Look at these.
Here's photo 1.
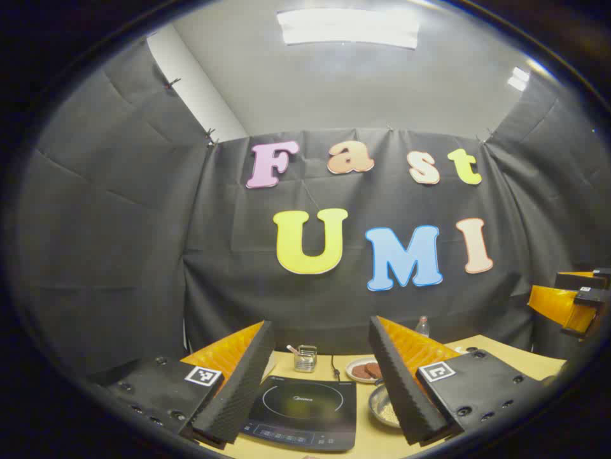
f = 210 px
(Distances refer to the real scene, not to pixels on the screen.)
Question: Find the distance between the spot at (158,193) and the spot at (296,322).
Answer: 999 mm

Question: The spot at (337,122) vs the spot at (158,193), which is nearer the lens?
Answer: The spot at (158,193)

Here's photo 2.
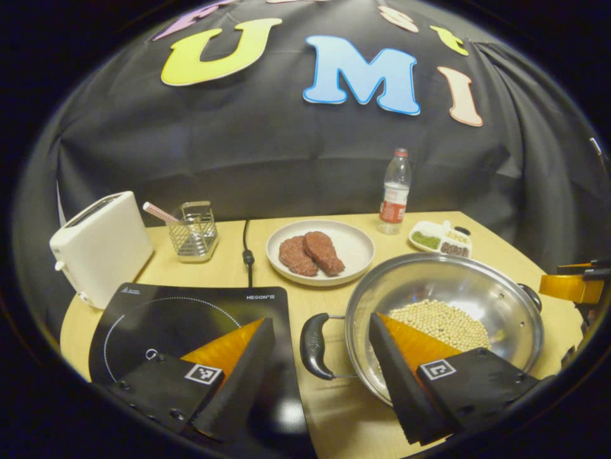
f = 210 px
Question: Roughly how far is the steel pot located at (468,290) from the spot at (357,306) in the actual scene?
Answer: 197 mm

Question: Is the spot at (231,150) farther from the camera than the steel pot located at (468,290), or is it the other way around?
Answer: The spot at (231,150)

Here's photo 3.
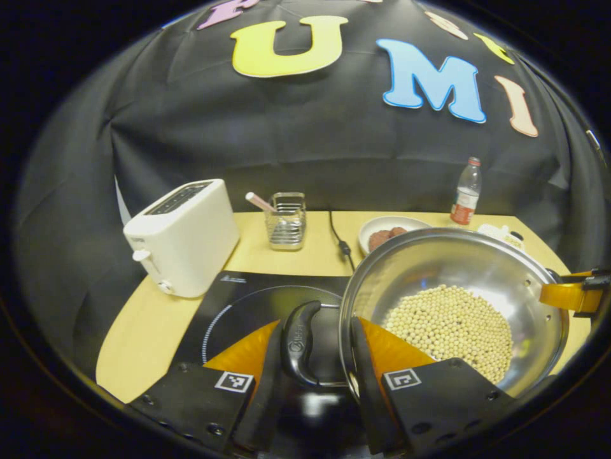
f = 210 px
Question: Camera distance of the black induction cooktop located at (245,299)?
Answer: 260 mm

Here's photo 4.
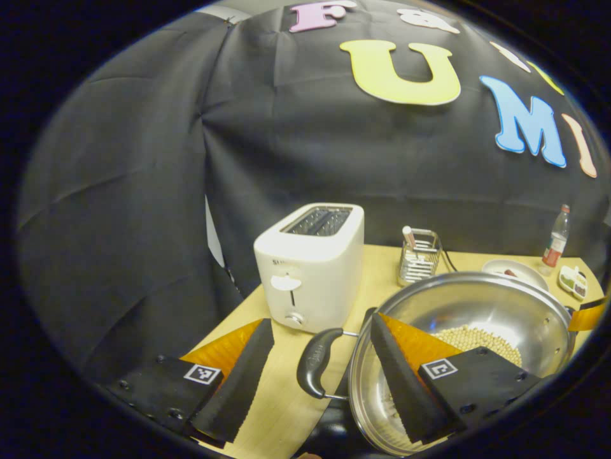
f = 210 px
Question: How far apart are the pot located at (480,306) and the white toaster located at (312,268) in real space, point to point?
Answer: 255 mm

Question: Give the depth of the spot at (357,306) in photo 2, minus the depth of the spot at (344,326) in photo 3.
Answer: 55 mm

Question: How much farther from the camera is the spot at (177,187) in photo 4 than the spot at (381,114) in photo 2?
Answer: 77 mm

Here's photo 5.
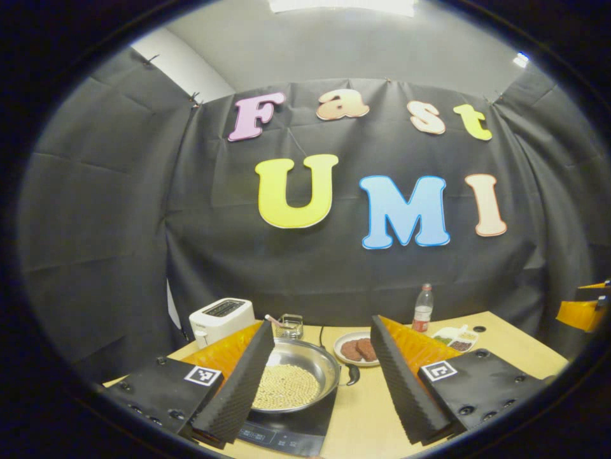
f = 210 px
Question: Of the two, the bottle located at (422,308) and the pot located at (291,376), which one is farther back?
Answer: The bottle

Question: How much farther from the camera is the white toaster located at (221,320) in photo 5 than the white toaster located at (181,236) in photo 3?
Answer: 196 mm

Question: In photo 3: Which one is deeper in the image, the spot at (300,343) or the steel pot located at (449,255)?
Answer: The steel pot located at (449,255)

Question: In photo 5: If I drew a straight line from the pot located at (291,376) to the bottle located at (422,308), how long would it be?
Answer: 466 mm

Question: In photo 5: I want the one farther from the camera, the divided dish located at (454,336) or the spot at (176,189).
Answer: The spot at (176,189)

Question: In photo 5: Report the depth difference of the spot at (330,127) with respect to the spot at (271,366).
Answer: 426 mm

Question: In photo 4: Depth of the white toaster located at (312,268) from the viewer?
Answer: 231 mm

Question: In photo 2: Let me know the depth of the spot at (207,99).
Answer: 358 mm

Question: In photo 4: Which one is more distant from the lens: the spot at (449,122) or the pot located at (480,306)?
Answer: The spot at (449,122)

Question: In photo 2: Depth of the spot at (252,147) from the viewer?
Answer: 456 mm

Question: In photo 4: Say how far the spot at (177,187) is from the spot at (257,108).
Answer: 358 mm

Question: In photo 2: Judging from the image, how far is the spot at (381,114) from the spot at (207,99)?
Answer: 458 mm

